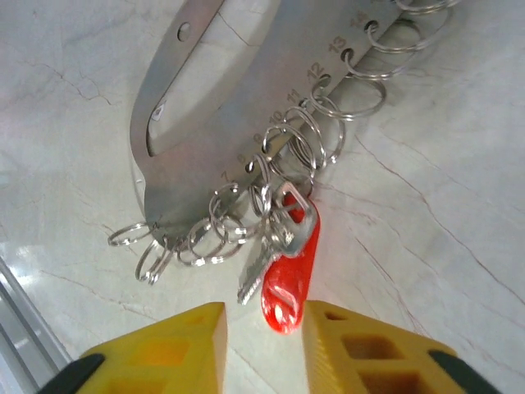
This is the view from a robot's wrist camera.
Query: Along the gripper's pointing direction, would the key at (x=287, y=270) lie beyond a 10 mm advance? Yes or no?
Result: Yes.
